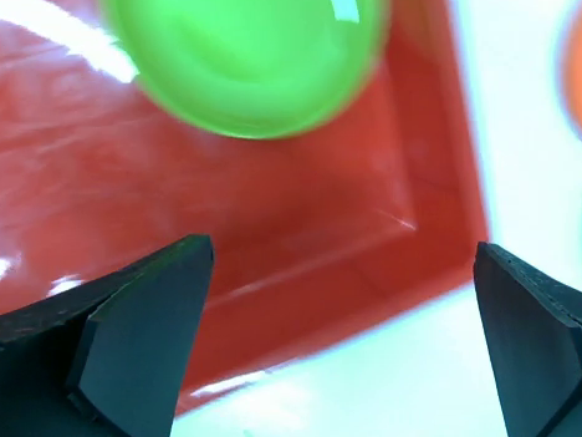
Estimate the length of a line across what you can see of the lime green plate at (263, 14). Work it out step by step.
Actual size ≈ 15.4 cm
Opposite edges: (105, 14), (387, 14)
Apparent size = 387 - 105 = 282 px
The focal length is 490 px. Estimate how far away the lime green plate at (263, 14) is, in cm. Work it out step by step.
Depth = focal length · actual size / apparent size = 490 · 15.4 / 282 = 26.8 cm
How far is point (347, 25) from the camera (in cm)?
29.2
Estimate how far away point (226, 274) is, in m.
0.313
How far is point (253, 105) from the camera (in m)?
0.279
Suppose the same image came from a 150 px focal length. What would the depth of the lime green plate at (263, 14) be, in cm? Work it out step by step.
Depth = focal length · actual size / apparent size = 150 · 15.4 / 282 = 8.2 cm
